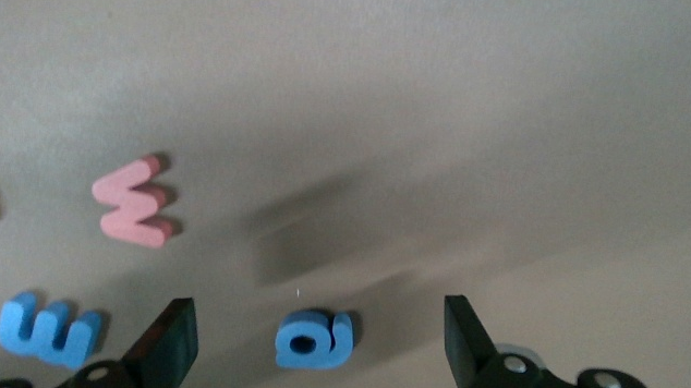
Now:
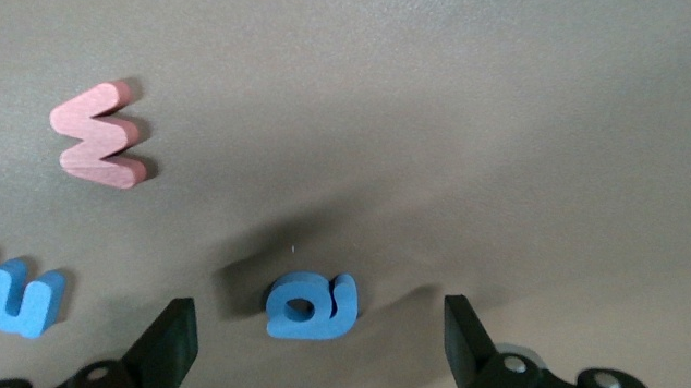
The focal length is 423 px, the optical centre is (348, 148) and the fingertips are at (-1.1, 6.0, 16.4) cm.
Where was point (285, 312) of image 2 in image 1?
[290, 347]
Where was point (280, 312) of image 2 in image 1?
[287, 347]
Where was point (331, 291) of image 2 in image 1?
[330, 329]
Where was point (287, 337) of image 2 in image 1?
[293, 366]
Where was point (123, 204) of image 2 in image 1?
[154, 259]
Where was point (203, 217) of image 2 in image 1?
[221, 267]
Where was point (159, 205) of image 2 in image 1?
[184, 257]
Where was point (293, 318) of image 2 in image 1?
[298, 351]
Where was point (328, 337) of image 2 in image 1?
[329, 366]
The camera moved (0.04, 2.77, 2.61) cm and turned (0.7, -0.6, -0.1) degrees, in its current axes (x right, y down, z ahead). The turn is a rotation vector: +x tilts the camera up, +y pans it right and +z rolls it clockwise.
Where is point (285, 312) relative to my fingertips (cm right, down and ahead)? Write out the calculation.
Match in image 1: (290, 347)
Lens distortion: small
With the camera's turn undone = (290, 347) rotated by (-0.7, 0.6, 0.1) degrees = (294, 353)
Shift in y = 353 - 312 = 41 px
Pixels from centre = 353 - 148 = 205 px
Depth = (focal length · move down - pixels from centre · move ahead) / shift = (423 · 2.77 - 205 · 2.61) / 41 = (1171.71 - 535.05) / 41 = 636.66 / 41 = 15.5 cm
Right of the camera = (x - centre x) · depth / focal length = (285 - 348) · 15.5 / 423 = -2.3 cm
Down from the camera = (y - centre y) · depth / focal length = (312 - 148) · 15.5 / 423 = 6.0 cm
From the fingertips = (right, down, depth) - fingertips = (-2.3, 6.0, 15.5) - (-1.1, 6.0, 16.4) = (-1.2, 0.0, -0.9) cm
If I closed now, would that point be between the fingertips? yes
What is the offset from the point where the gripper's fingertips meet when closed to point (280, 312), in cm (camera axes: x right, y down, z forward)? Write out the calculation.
Match in image 1: (287, 347)
Lens distortion: small
With the camera's turn undone = (287, 347) rotated by (-0.7, 0.6, 0.1) degrees = (291, 353)
Shift in y = 353 - 312 = 41 px
Pixels from centre = 353 - 148 = 205 px
Depth = (focal length · move down - pixels from centre · move ahead) / shift = (423 · 2.77 - 205 · 2.61) / 41 = (1171.71 - 535.05) / 41 = 636.66 / 41 = 15.5 cm
Right of the camera = (x - centre x) · depth / focal length = (280 - 348) · 15.5 / 423 = -2.5 cm
Down from the camera = (y - centre y) · depth / focal length = (312 - 148) · 15.5 / 423 = 6.0 cm
From the fingertips = (right, down, depth) - fingertips = (-2.5, 6.0, 15.5) - (-1.1, 6.0, 16.4) = (-1.4, 0.0, -0.9) cm
If I closed now, would that point be between the fingertips? yes
